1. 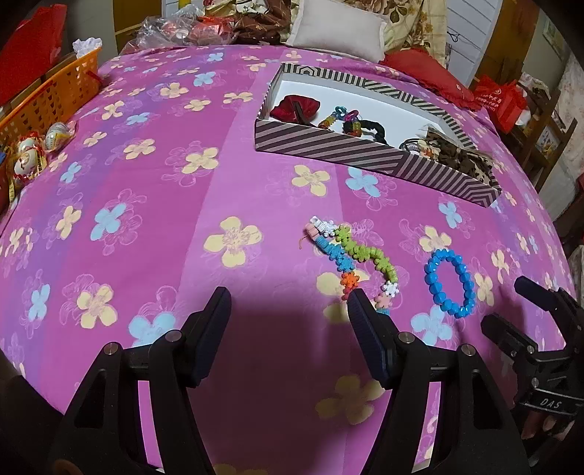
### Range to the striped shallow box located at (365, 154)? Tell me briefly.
The depth is 204 mm.

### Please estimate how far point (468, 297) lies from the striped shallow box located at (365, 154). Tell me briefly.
About 168 mm.

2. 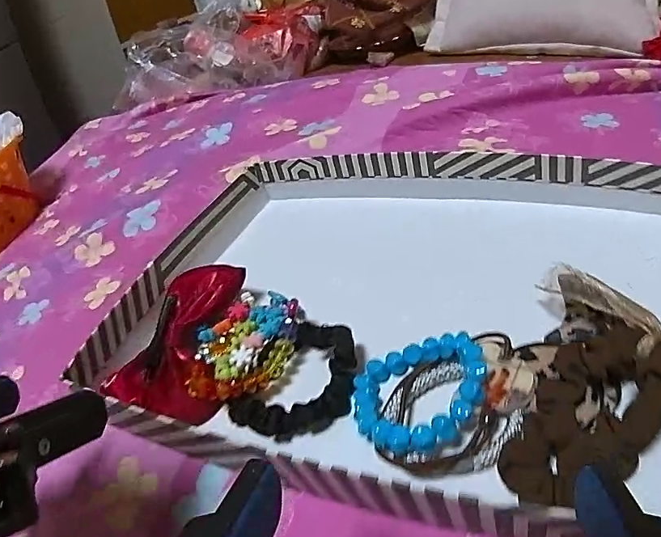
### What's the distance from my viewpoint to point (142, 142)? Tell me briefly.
It's about 721 mm away.

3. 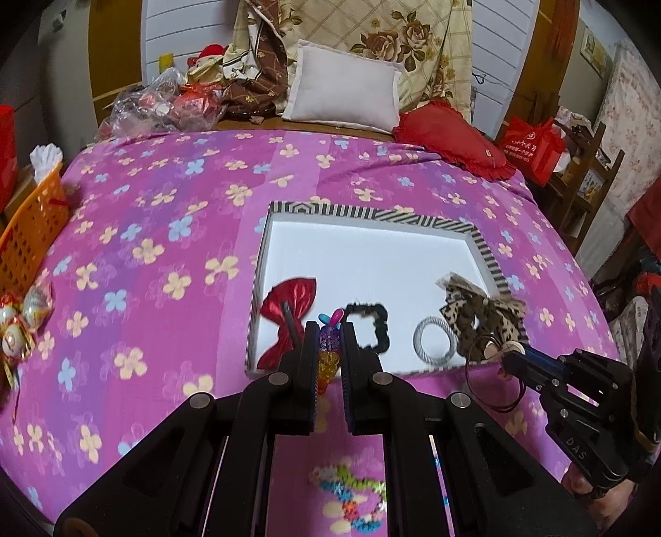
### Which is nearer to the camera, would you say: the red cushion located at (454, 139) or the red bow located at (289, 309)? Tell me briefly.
The red bow.

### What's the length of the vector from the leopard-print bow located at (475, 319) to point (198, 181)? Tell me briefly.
That's roughly 492 mm.

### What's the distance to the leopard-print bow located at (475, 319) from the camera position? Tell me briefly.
I'd say 276 mm.

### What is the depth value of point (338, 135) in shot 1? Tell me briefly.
About 189 mm.

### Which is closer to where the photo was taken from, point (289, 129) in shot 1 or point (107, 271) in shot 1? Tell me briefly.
Point (107, 271) in shot 1 is the nearer one.

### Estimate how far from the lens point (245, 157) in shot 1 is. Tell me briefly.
209 mm from the camera.

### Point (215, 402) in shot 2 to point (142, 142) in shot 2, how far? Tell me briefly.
It comes to 599 mm.

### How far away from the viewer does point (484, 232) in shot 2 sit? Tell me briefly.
The depth is 295 mm.

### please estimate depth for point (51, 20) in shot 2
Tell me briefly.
1439 mm.

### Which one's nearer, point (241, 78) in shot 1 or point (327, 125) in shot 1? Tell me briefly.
point (327, 125) in shot 1

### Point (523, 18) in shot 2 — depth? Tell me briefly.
Approximately 725 mm.

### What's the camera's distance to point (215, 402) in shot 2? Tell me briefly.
238 mm, roughly.

